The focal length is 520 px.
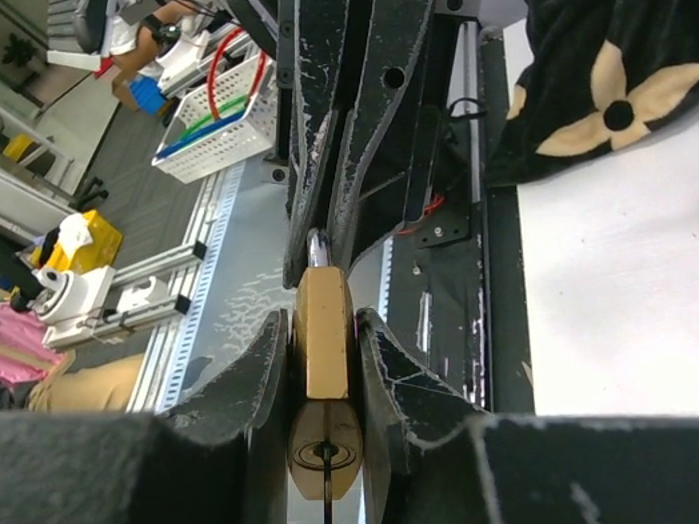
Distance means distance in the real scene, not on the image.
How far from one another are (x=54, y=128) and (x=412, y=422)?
5.354 meters

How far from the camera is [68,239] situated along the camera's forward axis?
305.6 cm

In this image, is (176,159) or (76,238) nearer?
(176,159)

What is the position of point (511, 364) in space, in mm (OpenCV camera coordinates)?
(153, 97, 498)

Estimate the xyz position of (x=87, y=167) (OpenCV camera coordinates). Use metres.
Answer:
(-2.286, -0.825, 4.446)

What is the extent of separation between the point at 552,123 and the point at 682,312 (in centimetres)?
22.8

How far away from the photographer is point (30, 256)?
3416mm

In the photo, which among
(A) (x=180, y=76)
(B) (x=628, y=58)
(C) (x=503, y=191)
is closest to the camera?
(B) (x=628, y=58)

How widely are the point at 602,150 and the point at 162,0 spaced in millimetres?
700

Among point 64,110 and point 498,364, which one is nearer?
point 498,364

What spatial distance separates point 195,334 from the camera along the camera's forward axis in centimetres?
80.6

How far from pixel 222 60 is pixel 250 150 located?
0.989 feet

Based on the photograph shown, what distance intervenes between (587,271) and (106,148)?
4.696m

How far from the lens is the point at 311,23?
18.0cm

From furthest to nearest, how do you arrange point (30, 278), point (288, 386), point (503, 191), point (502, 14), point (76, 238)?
point (76, 238) → point (30, 278) → point (502, 14) → point (503, 191) → point (288, 386)

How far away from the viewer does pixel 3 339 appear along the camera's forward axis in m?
2.634

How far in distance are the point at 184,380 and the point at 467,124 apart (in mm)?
539

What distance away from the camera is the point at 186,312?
2.783ft

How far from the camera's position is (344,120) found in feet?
0.593

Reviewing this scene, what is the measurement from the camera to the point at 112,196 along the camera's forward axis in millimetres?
3706

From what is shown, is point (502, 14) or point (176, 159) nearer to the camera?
point (502, 14)

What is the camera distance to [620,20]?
46.1cm

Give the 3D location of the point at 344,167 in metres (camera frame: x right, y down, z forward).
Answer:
(-0.002, -0.031, 0.173)
